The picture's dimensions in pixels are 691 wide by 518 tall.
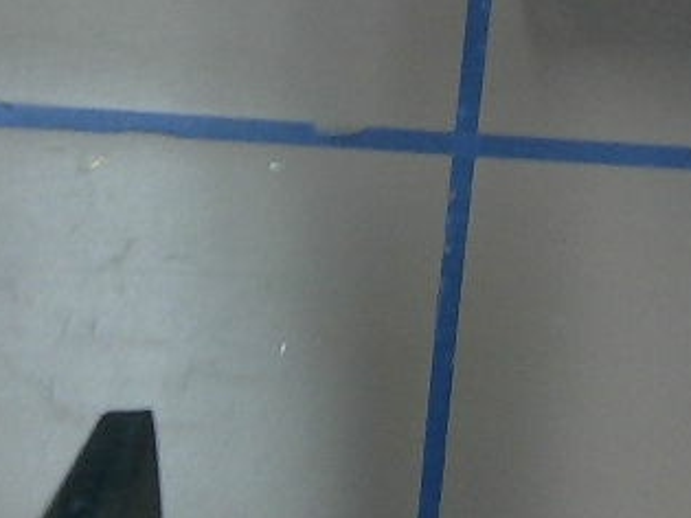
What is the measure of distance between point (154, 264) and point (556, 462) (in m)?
0.196

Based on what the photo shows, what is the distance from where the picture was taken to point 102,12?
408 mm

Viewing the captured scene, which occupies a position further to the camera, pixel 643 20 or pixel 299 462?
pixel 299 462

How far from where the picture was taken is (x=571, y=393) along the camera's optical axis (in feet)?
1.487

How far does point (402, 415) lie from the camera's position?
1.485 feet

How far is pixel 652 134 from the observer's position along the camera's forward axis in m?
0.428

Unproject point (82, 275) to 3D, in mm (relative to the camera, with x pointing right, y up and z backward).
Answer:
(-109, -6, -432)

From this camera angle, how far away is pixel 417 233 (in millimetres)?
434

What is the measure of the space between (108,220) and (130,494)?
0.305 m

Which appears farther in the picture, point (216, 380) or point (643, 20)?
point (216, 380)

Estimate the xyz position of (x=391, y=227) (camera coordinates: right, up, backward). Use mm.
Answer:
(19, 14, -433)

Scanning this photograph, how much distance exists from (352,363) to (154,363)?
8.4 centimetres

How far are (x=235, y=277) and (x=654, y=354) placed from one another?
0.186 metres

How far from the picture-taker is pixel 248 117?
42.0 cm

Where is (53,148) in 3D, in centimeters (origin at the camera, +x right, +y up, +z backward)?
(-11.8, 4.5, -42.0)

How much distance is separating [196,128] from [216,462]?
14.5 cm

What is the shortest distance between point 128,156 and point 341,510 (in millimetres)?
180

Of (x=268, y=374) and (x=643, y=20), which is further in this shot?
(x=268, y=374)

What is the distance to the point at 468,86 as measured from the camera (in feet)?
1.379

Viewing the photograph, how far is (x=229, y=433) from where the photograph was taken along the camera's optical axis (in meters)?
0.451

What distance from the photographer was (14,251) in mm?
429
